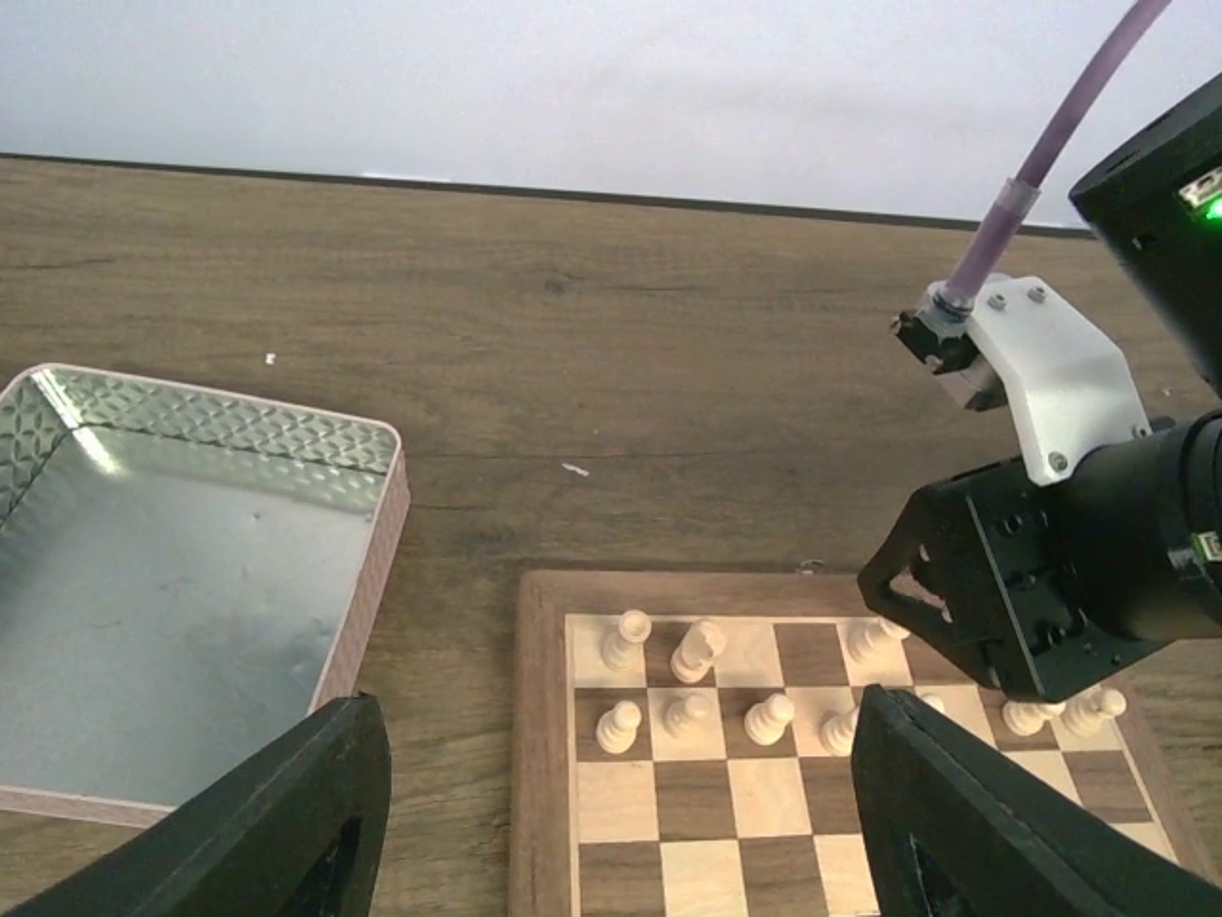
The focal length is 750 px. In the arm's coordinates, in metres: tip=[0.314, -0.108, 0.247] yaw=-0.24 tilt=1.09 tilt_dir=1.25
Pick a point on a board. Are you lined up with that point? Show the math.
Board: pixel (711, 822)
Where the gripper would land if lowered vertically: below the picture
Error right in the picture ≈ 0.067 m
Error up in the picture ≈ 0.034 m
Picture right, in the arm's axes = (cos(yaw), sin(yaw)) = (cos(-0.24), sin(-0.24)) = (0.971, -0.238)
Picture up, in the arm's axes = (-sin(yaw), cos(yaw)) = (0.238, 0.971)
Move = error right · picture right + error up · picture up = 0.067 · (0.971, -0.238) + 0.034 · (0.238, 0.971) = (0.073, 0.017) m
New position = tip + move = (0.314, -0.108) + (0.073, 0.017) = (0.387, -0.091) m
Length of the move = √(0.073² + 0.017²) = 0.075 m
Lined up (within 0.02 m)? 0.075 ≥ 0.02, so no
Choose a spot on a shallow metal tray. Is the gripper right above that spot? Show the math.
Shallow metal tray: pixel (197, 535)
Where the gripper would land if lowered vertically: below the picture
Error right in the picture ≈ -0.166 m
Error up in the picture ≈ 0.154 m
Picture right, in the arm's axes = (cos(yaw), sin(yaw)) = (cos(-0.24), sin(-0.24)) = (0.971, -0.238)
Picture up, in the arm's axes = (-sin(yaw), cos(yaw)) = (0.238, 0.971)
Move = error right · picture right + error up · picture up = -0.166 · (0.971, -0.238) + 0.154 · (0.238, 0.971) = (-0.125, 0.189) m
New position = tip + move = (0.314, -0.108) + (-0.125, 0.189) = (0.189, 0.081) m
Length of the move = √((-0.125)² + 0.189²) = 0.227 m
Lined up (within 0.02 m)? 0.227 ≥ 0.02, so no
